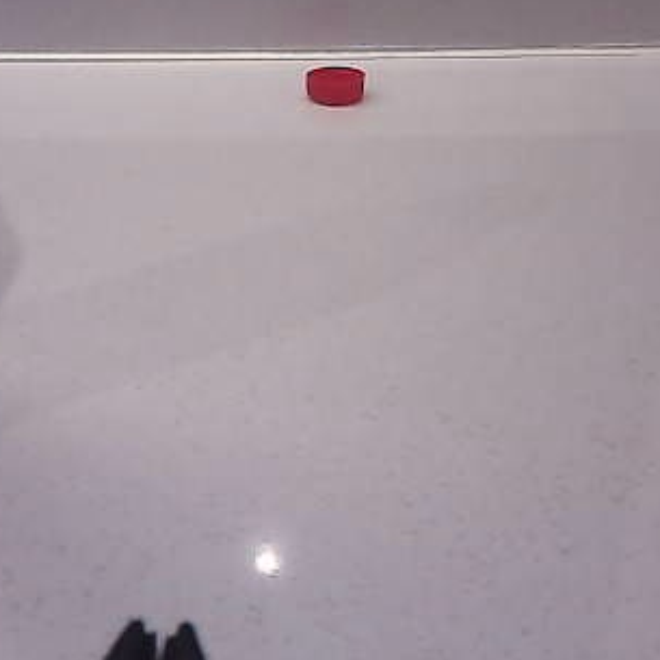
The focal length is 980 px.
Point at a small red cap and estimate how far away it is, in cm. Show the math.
Position in the image: (336, 85)
Edges: (306, 86), (364, 86)
Apparent size = 364 - 306 = 58 px
Real size ≈ 3.3 cm
Distance = focal length × real size / apparent size = 980 × 3.3 / 58 = 55.8 cm
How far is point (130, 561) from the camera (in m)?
0.244
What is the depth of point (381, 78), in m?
0.595
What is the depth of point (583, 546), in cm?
24.9
